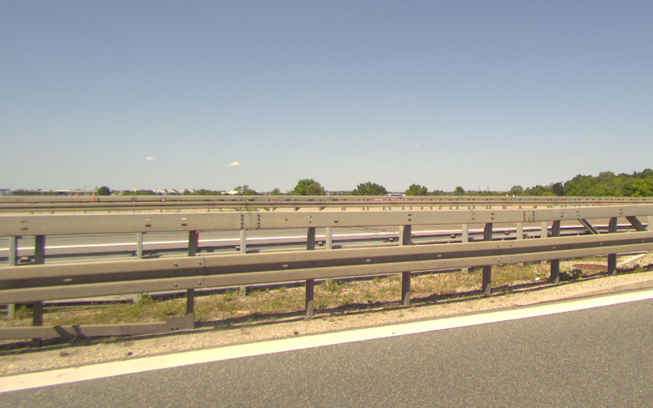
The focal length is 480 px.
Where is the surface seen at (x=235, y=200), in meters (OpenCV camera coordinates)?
(-4.16, -0.19, 23.20)

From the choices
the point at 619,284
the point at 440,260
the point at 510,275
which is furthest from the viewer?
the point at 510,275

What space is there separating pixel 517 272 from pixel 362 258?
3.61 meters

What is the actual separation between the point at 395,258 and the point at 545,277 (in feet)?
10.7

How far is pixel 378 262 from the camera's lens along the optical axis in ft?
18.6

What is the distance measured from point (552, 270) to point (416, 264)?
108 inches

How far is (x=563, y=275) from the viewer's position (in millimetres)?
7426

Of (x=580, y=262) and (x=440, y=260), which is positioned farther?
(x=580, y=262)

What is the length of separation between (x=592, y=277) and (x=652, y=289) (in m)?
0.84

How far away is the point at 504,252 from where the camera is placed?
633 cm

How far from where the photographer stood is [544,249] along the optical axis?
6591 millimetres

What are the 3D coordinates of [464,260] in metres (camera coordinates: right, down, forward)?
(1.81, 0.71, 6.13)

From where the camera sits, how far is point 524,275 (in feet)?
25.6

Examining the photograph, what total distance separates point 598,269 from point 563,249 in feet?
5.97

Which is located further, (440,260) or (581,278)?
(581,278)

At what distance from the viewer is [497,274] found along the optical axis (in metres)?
7.85

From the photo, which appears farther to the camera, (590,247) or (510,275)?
(510,275)

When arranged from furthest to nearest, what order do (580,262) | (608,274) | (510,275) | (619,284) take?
(580,262), (510,275), (608,274), (619,284)

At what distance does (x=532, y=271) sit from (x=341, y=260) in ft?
14.0

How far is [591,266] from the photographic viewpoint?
26.9 feet

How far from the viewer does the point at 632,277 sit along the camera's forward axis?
6.67 m

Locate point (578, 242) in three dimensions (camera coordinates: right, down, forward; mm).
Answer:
(3842, 577, 6975)

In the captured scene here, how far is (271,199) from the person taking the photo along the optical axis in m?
23.8
